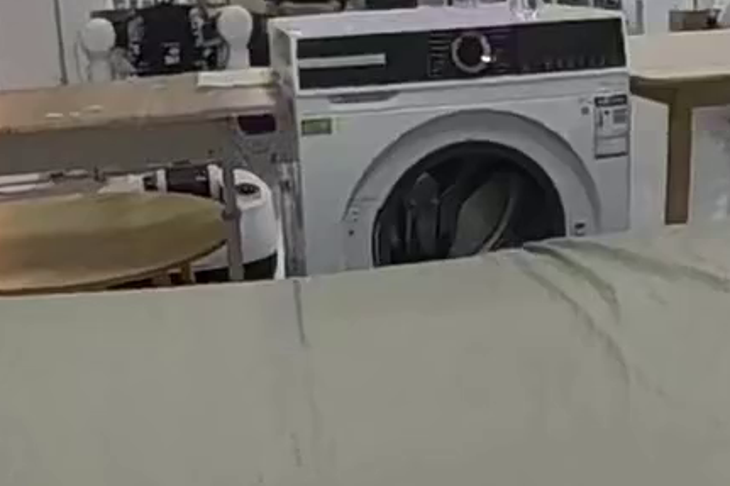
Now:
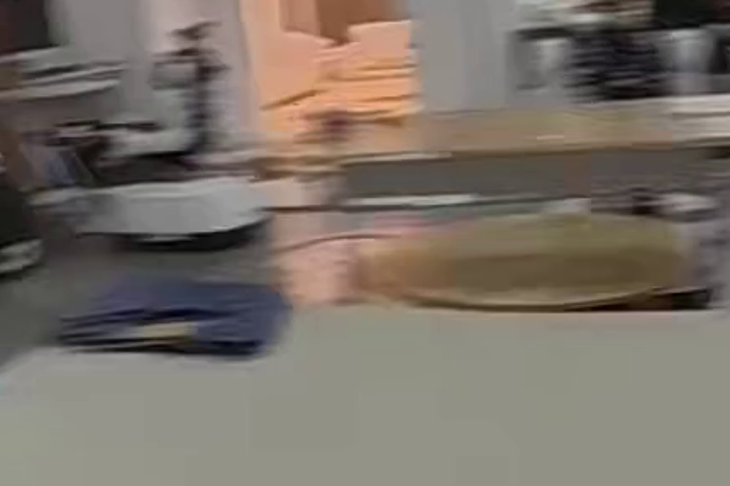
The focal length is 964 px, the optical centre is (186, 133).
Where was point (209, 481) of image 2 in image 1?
out of view
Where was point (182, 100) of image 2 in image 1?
out of view
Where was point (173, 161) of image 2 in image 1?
out of view
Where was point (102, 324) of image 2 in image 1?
out of view
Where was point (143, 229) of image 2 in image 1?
out of view
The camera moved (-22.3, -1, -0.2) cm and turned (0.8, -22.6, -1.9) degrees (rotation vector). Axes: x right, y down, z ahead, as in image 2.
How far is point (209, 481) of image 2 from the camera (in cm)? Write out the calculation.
In image 1: out of view, so can't triangulate
Estimated depth ≈ 81.6 cm
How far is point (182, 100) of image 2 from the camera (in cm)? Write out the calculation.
In image 1: out of view, so can't triangulate
Estimated depth ≈ 405.9 cm
